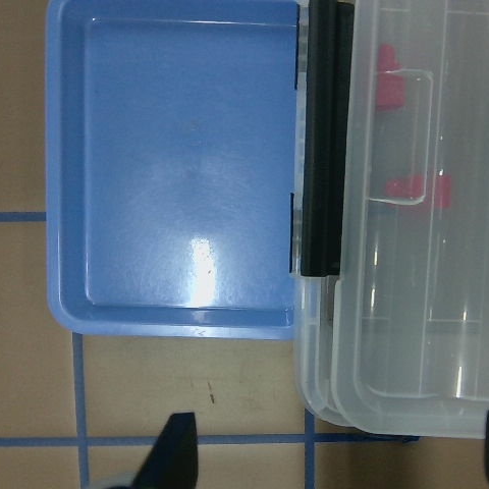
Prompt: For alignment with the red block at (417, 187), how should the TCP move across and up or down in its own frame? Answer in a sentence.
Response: Go 2.5 in right and 3.2 in up.

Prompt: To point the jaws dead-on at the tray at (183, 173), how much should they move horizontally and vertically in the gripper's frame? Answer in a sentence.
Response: You'd move 5.3 in left and 3.8 in up.

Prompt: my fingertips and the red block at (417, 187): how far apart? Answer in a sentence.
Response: I'd put it at 8.1 in.

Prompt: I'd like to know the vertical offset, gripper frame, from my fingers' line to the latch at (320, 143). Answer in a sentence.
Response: That's 4.2 in up, gripper frame.

